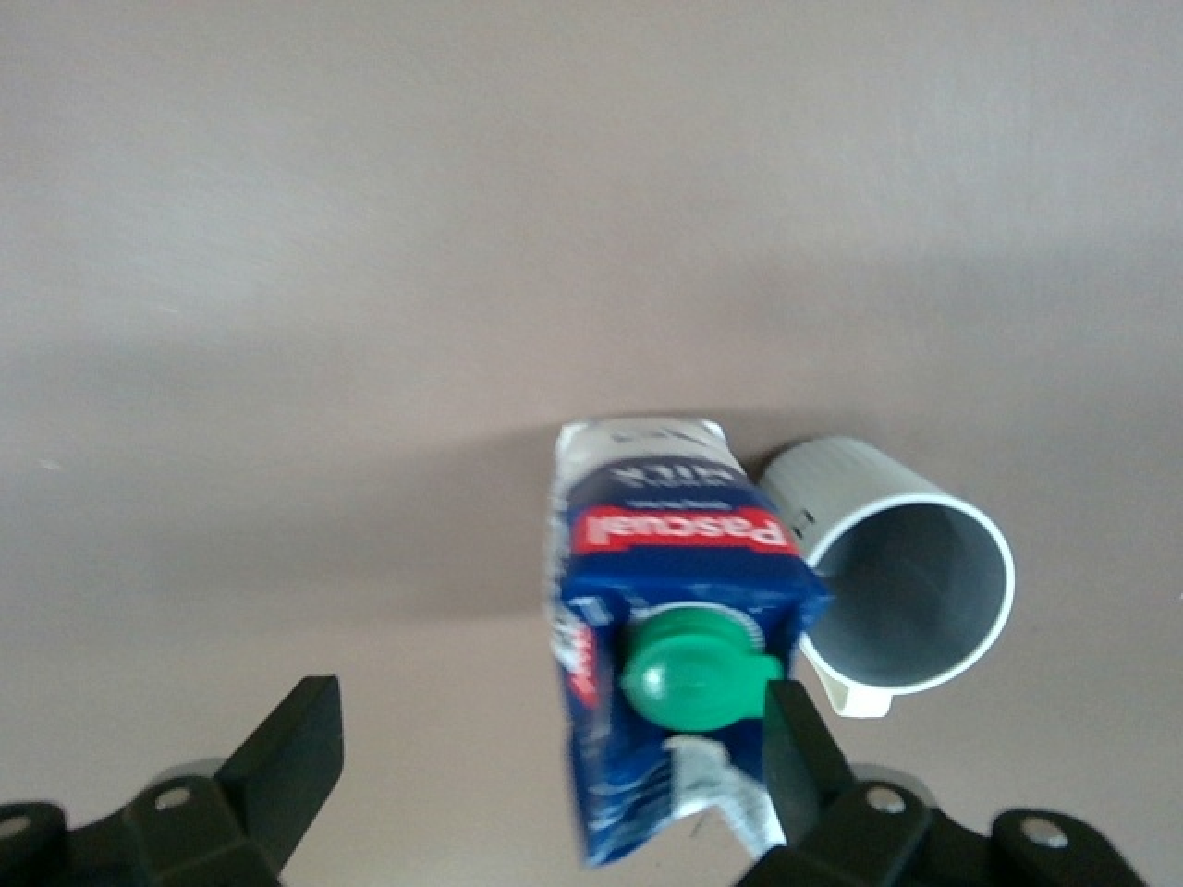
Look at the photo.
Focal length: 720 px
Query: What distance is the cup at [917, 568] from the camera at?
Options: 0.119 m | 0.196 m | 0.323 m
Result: 0.323 m
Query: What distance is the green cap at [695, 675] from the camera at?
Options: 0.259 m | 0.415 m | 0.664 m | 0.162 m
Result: 0.162 m
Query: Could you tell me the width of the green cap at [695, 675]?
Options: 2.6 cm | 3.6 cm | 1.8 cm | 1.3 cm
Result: 3.6 cm
